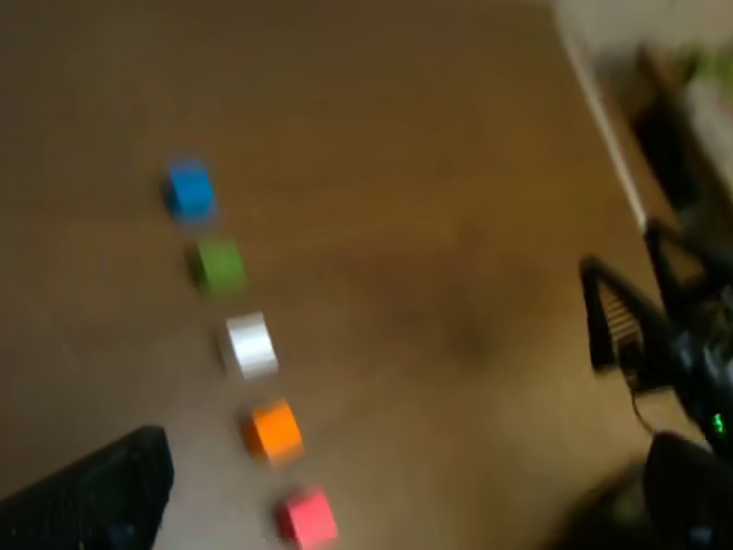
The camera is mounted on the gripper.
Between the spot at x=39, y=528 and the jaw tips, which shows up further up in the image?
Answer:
The jaw tips
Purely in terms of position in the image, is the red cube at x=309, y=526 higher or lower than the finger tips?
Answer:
Lower
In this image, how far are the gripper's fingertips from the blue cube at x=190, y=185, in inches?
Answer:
12.3 in
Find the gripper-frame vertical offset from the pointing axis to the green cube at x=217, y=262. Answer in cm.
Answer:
7.0 cm down
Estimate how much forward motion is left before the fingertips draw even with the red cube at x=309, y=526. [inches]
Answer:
5.5 in
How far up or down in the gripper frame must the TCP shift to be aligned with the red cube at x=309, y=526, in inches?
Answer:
8.5 in down
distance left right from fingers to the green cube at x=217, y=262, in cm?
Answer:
14.2 cm to the left
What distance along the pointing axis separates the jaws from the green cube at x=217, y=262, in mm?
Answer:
231 mm
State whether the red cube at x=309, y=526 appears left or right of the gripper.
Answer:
Left
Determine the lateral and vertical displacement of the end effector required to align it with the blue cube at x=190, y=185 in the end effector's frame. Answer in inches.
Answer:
6.6 in to the left / 1.0 in down
